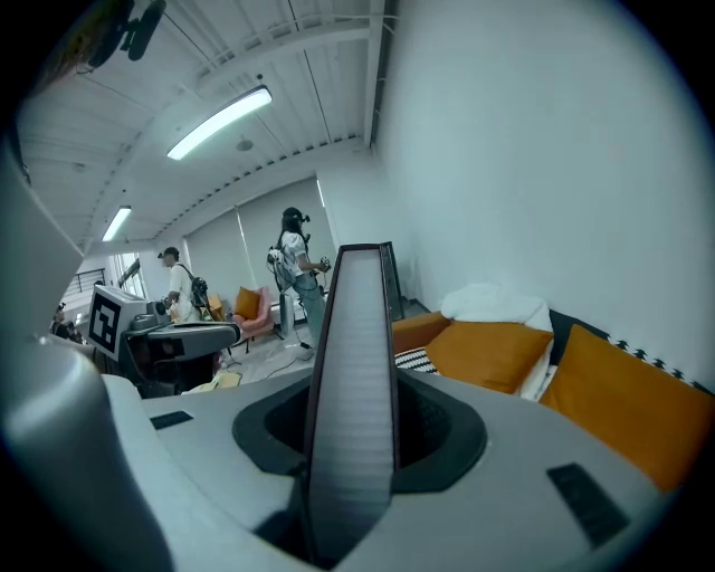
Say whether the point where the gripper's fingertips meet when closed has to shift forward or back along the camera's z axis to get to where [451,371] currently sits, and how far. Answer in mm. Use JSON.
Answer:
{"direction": "forward", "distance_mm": 508}

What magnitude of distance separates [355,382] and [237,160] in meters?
3.269

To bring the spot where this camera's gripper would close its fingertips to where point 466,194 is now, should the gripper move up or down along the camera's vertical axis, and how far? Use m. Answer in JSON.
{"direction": "up", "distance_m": 0.573}

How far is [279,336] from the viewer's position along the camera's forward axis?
2499mm

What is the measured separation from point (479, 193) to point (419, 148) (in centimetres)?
78.3

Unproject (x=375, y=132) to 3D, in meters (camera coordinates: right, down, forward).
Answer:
(0.257, -2.313, 2.053)

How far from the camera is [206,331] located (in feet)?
0.464

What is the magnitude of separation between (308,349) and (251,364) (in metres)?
0.802

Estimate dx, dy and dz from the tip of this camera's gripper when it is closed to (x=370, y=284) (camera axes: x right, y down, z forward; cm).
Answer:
(1.4, -5.3, -0.3)

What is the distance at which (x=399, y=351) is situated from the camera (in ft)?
3.226

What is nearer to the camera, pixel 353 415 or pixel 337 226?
pixel 353 415

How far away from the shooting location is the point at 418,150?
1.159 m

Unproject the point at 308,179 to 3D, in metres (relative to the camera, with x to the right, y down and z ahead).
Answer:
(-0.892, -1.882, 2.675)

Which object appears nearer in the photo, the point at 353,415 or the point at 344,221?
the point at 353,415

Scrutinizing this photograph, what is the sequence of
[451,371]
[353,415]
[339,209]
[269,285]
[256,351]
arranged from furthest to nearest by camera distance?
1. [269,285]
2. [339,209]
3. [256,351]
4. [451,371]
5. [353,415]

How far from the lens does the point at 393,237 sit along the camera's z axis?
2.658 meters

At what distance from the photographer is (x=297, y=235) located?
164.9 cm

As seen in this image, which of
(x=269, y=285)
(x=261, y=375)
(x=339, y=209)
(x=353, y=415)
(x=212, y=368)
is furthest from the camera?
(x=269, y=285)

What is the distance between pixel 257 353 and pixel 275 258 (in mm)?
1498

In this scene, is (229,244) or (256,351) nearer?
(256,351)

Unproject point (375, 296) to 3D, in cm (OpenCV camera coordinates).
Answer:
(1.0, 0.7, 9.9)

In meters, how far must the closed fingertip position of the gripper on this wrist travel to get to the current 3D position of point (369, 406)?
0.047

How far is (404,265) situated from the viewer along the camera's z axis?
2672 millimetres

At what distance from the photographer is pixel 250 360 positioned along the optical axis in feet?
6.543

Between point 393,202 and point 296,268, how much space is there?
1.794m

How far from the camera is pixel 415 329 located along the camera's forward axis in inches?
37.37

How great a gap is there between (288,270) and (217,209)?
8.469 ft
